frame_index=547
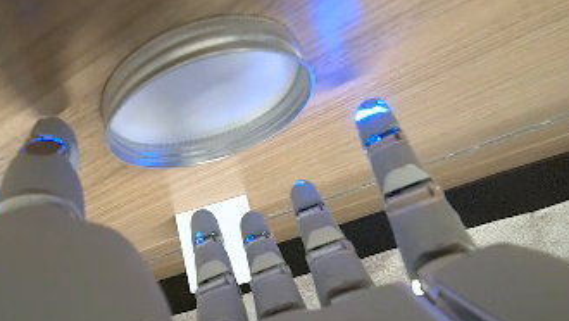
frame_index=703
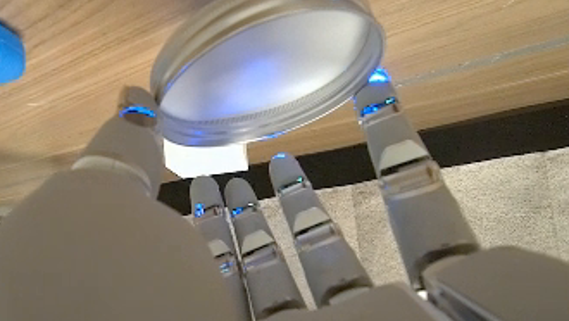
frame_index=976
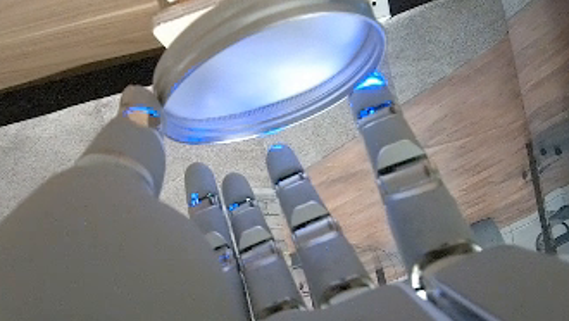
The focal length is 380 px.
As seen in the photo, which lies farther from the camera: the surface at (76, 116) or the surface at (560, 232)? The surface at (560, 232).
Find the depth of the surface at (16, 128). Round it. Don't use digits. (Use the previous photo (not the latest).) Fourteen inches.
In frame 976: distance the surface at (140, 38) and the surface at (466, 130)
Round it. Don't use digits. Twenty inches.
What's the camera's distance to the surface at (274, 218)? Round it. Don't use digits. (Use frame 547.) Nineteen inches.
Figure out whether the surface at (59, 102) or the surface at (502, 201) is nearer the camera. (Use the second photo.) The surface at (59, 102).
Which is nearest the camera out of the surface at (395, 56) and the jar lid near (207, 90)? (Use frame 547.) The jar lid near (207, 90).
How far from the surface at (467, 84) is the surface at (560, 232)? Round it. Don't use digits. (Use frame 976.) Eleven inches.
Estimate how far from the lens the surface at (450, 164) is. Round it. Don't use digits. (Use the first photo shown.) Nineteen inches.
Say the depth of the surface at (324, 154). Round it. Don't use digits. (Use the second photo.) Twenty-seven inches.
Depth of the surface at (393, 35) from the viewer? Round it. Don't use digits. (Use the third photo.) Twenty-six inches.
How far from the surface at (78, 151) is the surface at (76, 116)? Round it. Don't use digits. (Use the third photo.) Two inches.
